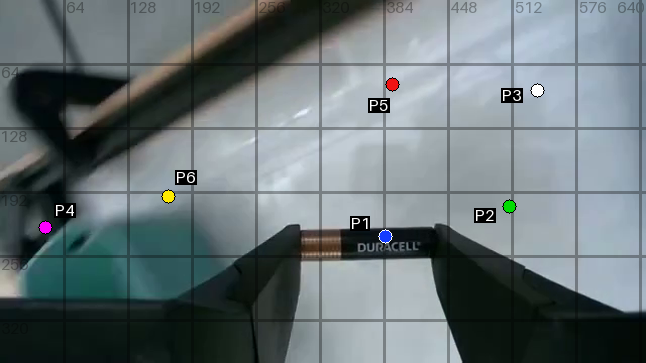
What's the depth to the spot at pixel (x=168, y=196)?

21.8 cm

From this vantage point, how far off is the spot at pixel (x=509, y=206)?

15.7 cm

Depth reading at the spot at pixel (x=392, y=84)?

16.4 cm

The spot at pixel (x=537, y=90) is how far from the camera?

14.6 cm

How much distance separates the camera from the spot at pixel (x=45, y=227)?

25.0 cm

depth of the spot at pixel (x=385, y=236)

10.0 cm

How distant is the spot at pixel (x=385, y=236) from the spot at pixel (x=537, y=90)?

10.7 cm

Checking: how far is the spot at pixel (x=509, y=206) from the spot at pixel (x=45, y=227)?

31.9 cm

